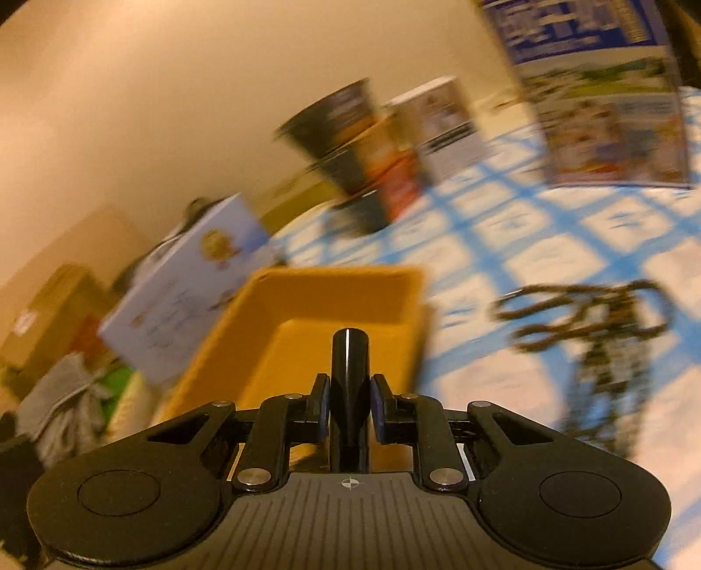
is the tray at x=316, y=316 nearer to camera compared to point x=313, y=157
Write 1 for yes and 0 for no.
1
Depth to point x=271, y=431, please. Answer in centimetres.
around 7.4 cm
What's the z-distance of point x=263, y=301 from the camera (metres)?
around 0.382 m
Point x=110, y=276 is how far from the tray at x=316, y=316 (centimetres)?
around 113.0 cm
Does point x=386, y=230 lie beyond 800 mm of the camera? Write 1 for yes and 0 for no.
0
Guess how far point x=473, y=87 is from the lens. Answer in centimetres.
around 94.4 cm
